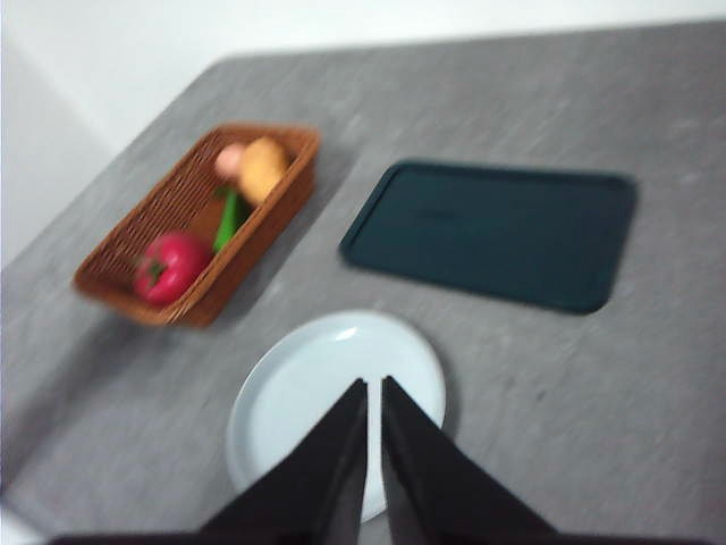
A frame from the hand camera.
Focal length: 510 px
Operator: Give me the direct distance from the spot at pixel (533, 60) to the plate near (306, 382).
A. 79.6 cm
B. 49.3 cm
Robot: B. 49.3 cm
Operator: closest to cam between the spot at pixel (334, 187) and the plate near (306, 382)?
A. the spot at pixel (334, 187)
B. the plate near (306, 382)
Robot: B. the plate near (306, 382)
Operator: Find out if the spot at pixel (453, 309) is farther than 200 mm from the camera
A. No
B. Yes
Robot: B. Yes
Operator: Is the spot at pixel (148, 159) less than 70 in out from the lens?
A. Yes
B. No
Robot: A. Yes
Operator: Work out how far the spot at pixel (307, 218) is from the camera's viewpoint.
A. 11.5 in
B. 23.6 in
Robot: B. 23.6 in
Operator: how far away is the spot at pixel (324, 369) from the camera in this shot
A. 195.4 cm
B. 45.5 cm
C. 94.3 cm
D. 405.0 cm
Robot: B. 45.5 cm
